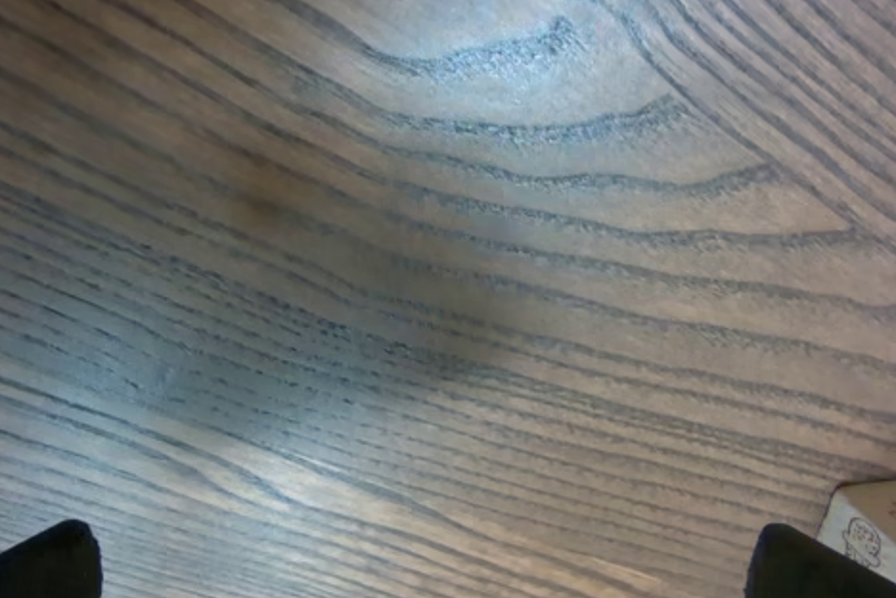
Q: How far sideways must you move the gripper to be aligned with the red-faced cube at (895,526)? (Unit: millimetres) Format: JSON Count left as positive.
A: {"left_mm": -144}
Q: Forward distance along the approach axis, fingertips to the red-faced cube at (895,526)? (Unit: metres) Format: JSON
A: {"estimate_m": 0.069}
